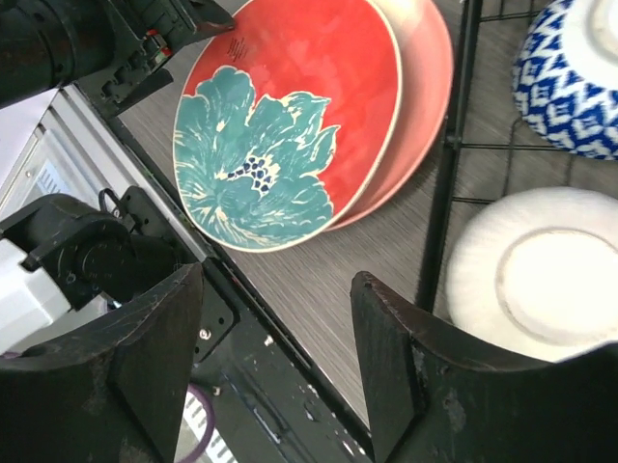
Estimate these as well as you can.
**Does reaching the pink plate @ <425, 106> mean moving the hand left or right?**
right

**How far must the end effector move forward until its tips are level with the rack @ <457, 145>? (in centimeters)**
12.1 centimeters

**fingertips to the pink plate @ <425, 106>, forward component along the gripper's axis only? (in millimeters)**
154 millimeters

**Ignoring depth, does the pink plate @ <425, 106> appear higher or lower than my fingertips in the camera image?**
higher

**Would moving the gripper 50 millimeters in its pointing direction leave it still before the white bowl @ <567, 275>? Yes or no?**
no

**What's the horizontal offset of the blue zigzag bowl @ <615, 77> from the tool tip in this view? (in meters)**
right 0.170 meters

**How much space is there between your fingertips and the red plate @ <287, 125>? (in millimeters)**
208 millimeters

